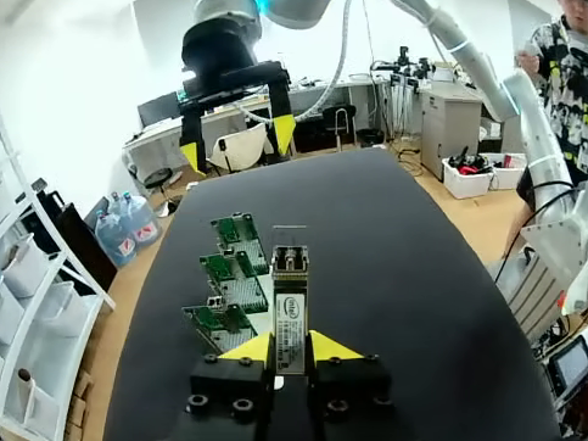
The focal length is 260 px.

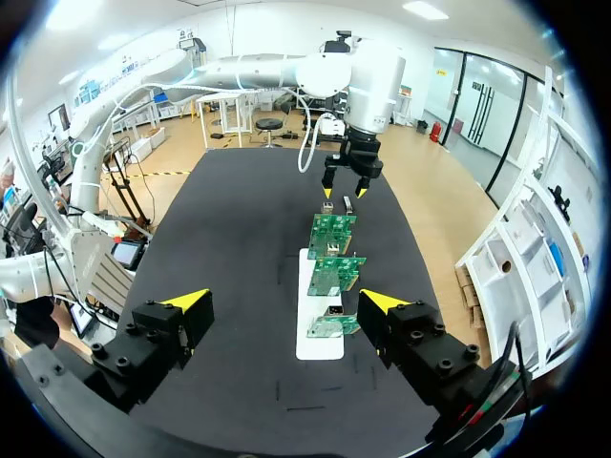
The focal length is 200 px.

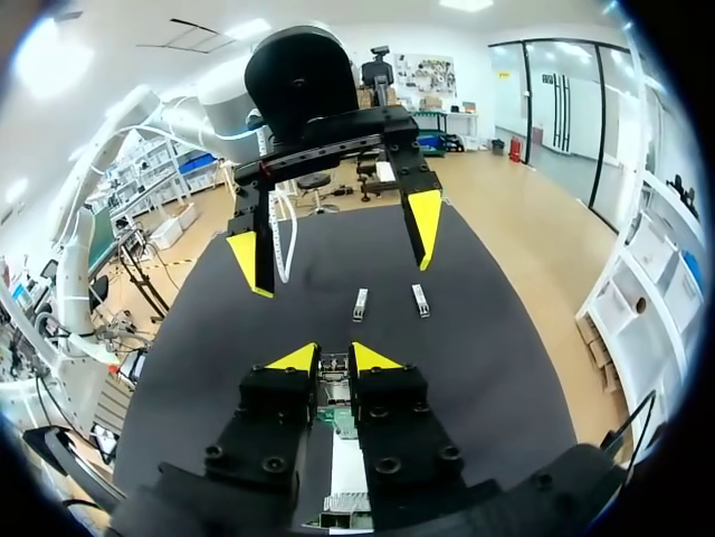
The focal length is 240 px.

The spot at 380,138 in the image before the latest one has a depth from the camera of 2846 millimeters.
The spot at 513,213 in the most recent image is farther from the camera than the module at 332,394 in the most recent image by 1718 millimeters.
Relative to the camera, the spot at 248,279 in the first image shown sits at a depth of 315 millimeters.
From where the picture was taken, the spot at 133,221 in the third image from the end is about 1777 millimeters away.
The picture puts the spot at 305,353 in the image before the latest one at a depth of 279 millimeters.
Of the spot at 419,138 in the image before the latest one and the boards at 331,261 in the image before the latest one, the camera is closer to the boards at 331,261 in the image before the latest one.
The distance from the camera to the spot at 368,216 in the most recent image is 575 millimeters.
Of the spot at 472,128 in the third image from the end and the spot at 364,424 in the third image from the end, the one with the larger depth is the spot at 472,128 in the third image from the end.
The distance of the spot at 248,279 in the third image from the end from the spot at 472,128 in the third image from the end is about 2166 millimeters.
